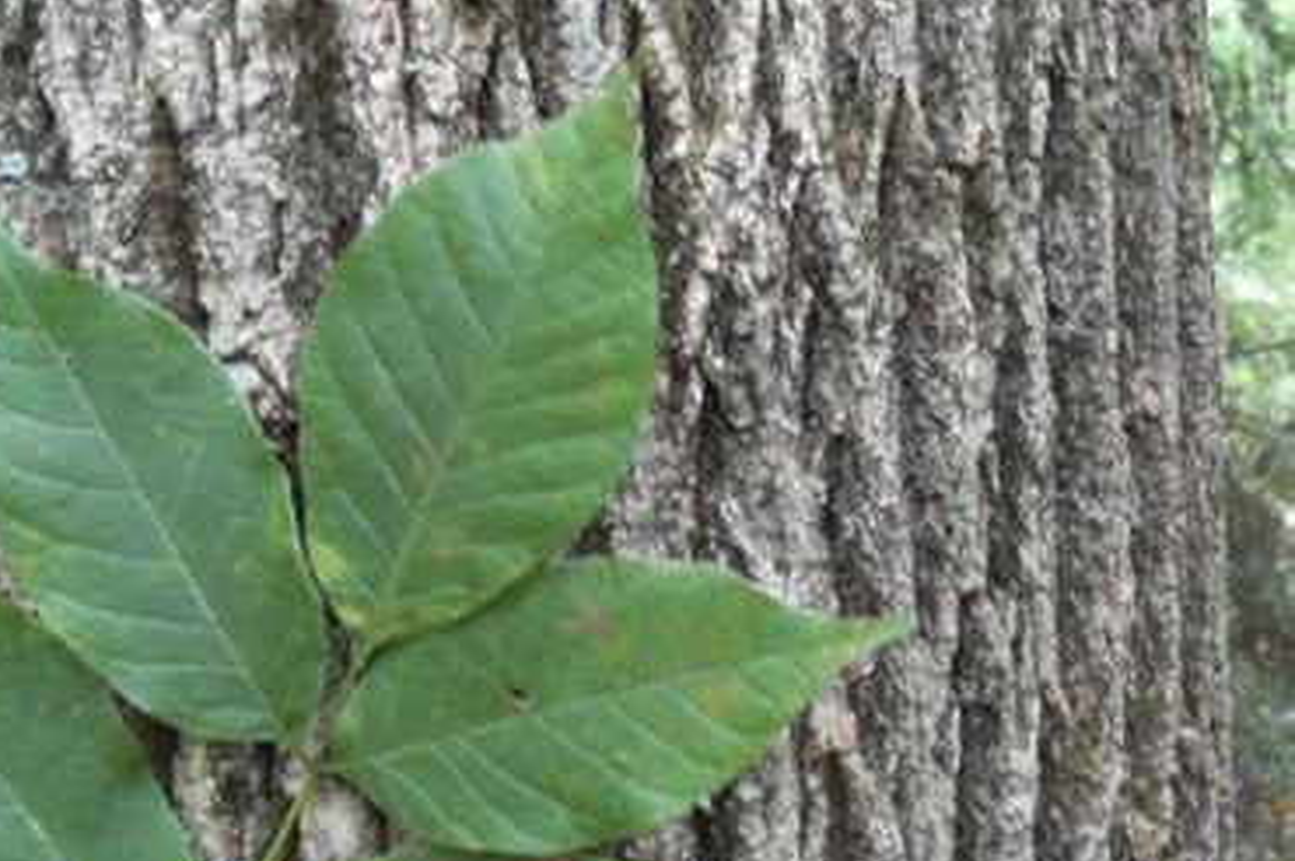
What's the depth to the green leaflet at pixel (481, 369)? ~52.3 centimetres.
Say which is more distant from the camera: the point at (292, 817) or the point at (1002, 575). The point at (1002, 575).
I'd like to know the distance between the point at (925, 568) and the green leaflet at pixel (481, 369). ~13.9 centimetres.
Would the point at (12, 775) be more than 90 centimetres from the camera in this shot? Nope.
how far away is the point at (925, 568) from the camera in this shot ~60.8 centimetres.
